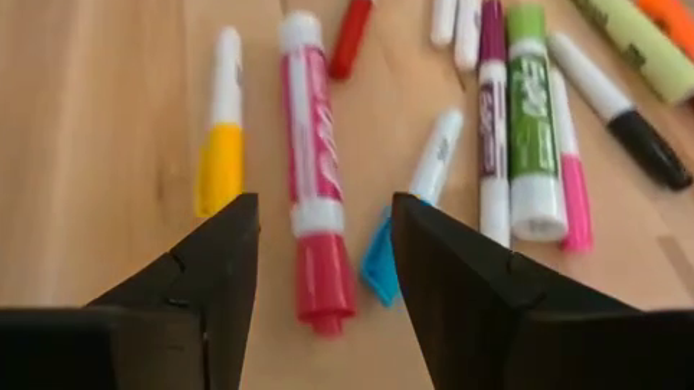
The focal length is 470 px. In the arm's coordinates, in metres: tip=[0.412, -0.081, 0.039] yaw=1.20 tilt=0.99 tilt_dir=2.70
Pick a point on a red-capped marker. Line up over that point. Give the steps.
Red-capped marker: pixel (311, 210)
Going straight down, the gripper lands at: (309, 263)
Gap right in the picture ≈ 0.001 m
Gap up in the picture ≈ 0.017 m
Picture right, in the arm's axes = (cos(yaw), sin(yaw)) = (cos(1.20), sin(1.20)) = (0.362, 0.932)
Picture up, in the arm's axes = (-sin(yaw), cos(yaw)) = (-0.932, 0.362)
Move = gap right × picture right + gap up × picture up = 0.001 × (0.362, 0.932) + 0.017 × (-0.932, 0.362) = (-0.015, 0.007) m
New position = tip + move = (0.412, -0.081) + (-0.015, 0.007) = (0.397, -0.074) m
Distance to move = √((-0.015)² + 0.007²) = 0.017 m
Lined up already (within 0.02 m)? 0.017 < 0.02, so yes
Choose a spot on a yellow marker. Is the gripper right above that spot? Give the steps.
Yellow marker: pixel (221, 131)
Going straight down, the gripper lands at: (309, 263)
Gap right in the picture ≈ -0.029 m
Gap up in the picture ≈ 0.046 m
Picture right, in the arm's axes = (cos(yaw), sin(yaw)) = (cos(1.20), sin(1.20)) = (0.362, 0.932)
Picture up, in the arm's axes = (-sin(yaw), cos(yaw)) = (-0.932, 0.362)
Move = gap right × picture right + gap up × picture up = -0.029 × (0.362, 0.932) + 0.046 × (-0.932, 0.362) = (-0.053, -0.010) m
New position = tip + move = (0.412, -0.081) + (-0.053, -0.010) = (0.359, -0.091) m
Distance to move = √((-0.053)² + (-0.010)²) = 0.054 m
Lined up (within 0.02 m)? 0.054 ≥ 0.02, so no
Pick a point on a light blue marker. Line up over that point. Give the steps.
Light blue marker: pixel (436, 159)
Going straight down, the gripper lands at: (309, 263)
Gap right in the picture ≈ 0.050 m
Gap up in the picture ≈ 0.045 m
Picture right, in the arm's axes = (cos(yaw), sin(yaw)) = (cos(1.20), sin(1.20)) = (0.362, 0.932)
Picture up, in the arm's axes = (-sin(yaw), cos(yaw)) = (-0.932, 0.362)
Move = gap right × picture right + gap up × picture up = 0.050 × (0.362, 0.932) + 0.045 × (-0.932, 0.362) = (-0.024, 0.063) m
New position = tip + move = (0.412, -0.081) + (-0.024, 0.063) = (0.388, -0.018) m
Distance to move = √((-0.024)² + 0.063²) = 0.067 m
Lined up already (within 0.02 m)? 0.067 ≥ 0.02, so no
